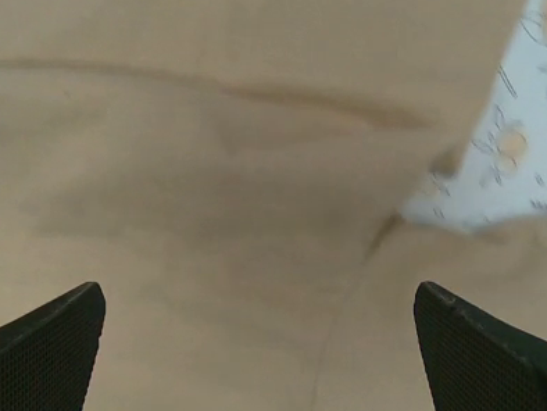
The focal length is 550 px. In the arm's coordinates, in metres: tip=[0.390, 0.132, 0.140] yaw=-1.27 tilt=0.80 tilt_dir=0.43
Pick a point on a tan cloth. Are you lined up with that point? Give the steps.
Tan cloth: pixel (177, 96)
Where the gripper would land if lowered vertically: (294, 242)
Offset right in the image ≈ -0.058 m
Offset up in the image ≈ 0.072 m
Image right, in the arm's axes = (cos(yaw), sin(yaw)) = (cos(-1.27), sin(-1.27)) = (0.296, -0.955)
Image up, in the arm's axes = (-sin(yaw), cos(yaw)) = (0.955, 0.296)
Move = offset right × image right + offset up × image up = -0.058 × (0.296, -0.955) + 0.072 × (0.955, 0.296) = (0.052, 0.077) m
New position = tip + move = (0.390, 0.132) + (0.052, 0.077) = (0.442, 0.209) m
Length of the move = √(0.052² + 0.077²) = 0.093 m
Lined up (within 0.02 m)? 0.093 ≥ 0.02, so no
